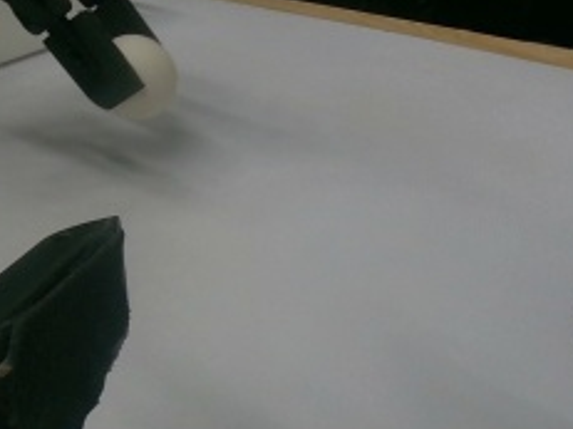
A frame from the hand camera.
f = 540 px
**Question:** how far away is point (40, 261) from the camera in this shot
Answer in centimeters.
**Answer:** Around 7.6 centimetres

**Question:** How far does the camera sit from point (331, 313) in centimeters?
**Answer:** Around 20.5 centimetres

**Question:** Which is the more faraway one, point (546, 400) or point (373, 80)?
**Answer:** Point (373, 80)

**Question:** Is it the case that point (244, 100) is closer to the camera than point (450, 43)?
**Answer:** Yes

